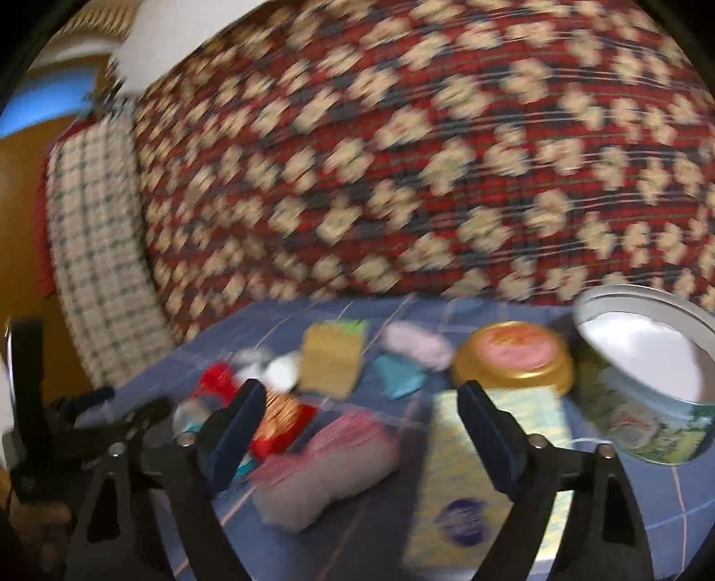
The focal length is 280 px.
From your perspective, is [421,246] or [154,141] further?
[154,141]

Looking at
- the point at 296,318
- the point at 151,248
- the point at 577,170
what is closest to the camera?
the point at 577,170

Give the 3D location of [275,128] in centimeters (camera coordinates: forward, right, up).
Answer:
(41.4, -16.0, 33.4)

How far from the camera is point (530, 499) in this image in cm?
4.6

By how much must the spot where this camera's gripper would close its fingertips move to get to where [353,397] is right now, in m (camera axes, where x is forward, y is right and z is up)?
(0.140, -0.009, -0.054)

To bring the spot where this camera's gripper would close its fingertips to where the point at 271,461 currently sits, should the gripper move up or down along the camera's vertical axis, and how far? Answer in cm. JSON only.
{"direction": "down", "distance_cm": 6.6}

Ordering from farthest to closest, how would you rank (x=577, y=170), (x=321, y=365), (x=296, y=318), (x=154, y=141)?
1. (x=154, y=141)
2. (x=296, y=318)
3. (x=577, y=170)
4. (x=321, y=365)

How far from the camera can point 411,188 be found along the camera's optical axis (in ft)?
1.261

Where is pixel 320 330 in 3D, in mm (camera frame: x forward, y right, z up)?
(257, -38, -21)

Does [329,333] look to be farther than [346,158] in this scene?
No

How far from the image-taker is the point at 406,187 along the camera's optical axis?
386mm

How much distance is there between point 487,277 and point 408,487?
348 millimetres

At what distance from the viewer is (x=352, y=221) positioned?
0.445m

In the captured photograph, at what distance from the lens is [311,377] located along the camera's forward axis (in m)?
0.255

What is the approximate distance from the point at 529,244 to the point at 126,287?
43.72 inches

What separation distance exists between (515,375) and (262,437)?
0.210 metres

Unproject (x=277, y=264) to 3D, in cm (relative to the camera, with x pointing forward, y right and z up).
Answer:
(56.7, -18.0, 9.3)

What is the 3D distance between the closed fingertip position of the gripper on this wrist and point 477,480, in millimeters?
79

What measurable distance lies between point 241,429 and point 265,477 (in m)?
0.091

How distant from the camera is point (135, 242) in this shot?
68.7cm

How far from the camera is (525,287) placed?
1.294 feet

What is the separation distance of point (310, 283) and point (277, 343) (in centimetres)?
18.4

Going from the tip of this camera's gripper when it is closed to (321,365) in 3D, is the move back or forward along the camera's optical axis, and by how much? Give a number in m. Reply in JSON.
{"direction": "forward", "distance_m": 0.117}

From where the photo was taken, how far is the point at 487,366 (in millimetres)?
205

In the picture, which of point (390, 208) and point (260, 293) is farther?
point (260, 293)

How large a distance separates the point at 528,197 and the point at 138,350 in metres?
1.165

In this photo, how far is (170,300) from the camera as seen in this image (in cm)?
78.2
